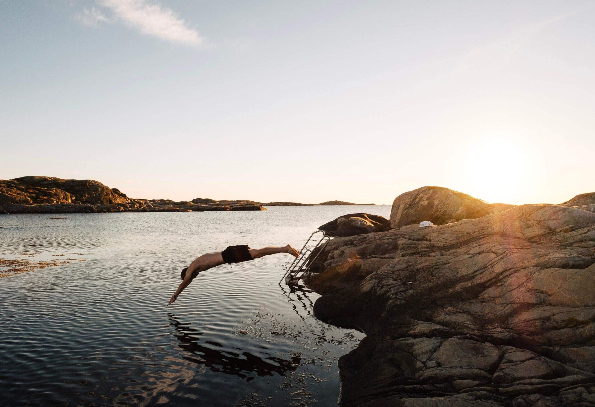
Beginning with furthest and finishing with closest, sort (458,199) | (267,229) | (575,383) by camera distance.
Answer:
(267,229)
(458,199)
(575,383)

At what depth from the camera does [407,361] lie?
762 cm

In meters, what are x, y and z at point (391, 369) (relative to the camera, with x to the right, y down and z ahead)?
(2.12, 3.74, 7.61)

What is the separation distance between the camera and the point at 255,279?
828 inches

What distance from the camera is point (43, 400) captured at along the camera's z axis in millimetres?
7204

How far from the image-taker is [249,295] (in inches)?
671

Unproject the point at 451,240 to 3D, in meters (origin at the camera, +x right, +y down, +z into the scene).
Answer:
(6.01, 1.47, 13.21)

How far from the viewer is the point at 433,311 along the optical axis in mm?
9674

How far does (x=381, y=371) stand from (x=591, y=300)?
530 cm

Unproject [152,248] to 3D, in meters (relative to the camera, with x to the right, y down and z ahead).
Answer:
(-15.27, 4.75, 35.38)

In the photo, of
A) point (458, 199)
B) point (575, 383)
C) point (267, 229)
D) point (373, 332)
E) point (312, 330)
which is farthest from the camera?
point (267, 229)

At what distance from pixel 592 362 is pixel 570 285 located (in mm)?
2323

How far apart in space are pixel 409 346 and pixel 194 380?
5.30 meters

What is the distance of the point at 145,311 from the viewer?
13787mm

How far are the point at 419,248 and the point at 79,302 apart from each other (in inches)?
590

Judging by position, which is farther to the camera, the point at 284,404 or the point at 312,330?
the point at 312,330

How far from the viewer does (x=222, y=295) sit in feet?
55.2

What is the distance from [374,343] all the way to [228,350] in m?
4.33

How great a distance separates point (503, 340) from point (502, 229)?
5582 millimetres

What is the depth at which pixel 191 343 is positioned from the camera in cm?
1058

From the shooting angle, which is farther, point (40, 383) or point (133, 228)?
point (133, 228)

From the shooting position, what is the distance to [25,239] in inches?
1605

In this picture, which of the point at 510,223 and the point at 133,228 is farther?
the point at 133,228
